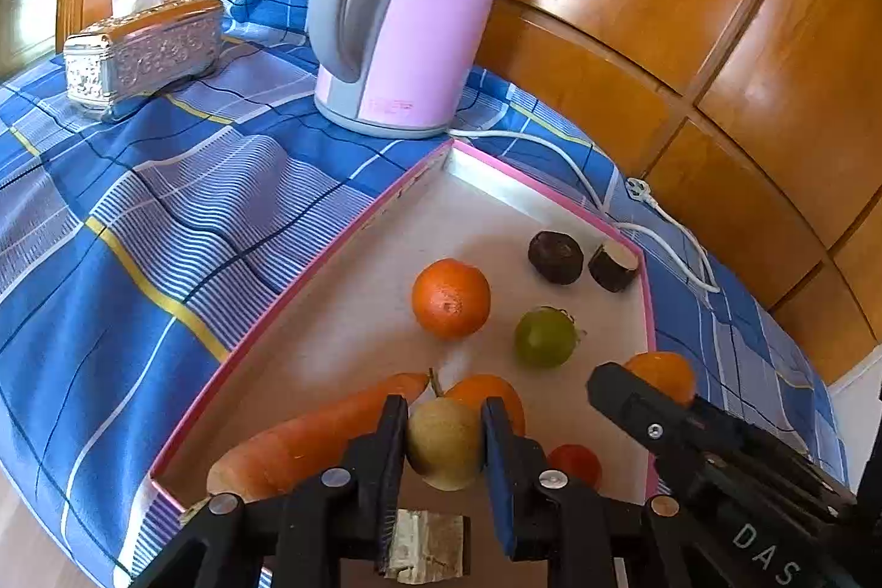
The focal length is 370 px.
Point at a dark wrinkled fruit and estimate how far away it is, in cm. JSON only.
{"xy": [554, 254], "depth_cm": 24.1}
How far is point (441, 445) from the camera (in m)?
0.100
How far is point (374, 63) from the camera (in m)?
0.248
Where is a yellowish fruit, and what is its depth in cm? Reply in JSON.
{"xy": [443, 437], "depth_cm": 10.0}
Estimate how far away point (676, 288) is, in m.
0.332
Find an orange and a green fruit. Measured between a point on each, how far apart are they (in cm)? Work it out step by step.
Orange: pixel (450, 292), depth: about 16.9 cm
Green fruit: pixel (548, 339), depth: about 18.4 cm
Gap across the image: about 5.5 cm
Depth gap = 18.4 - 16.9 = 1.5 cm
Distance = sqrt(gap across the image^2 + depth gap^2) = sqrt(5.5^2 + 1.5^2) = 5.7 cm
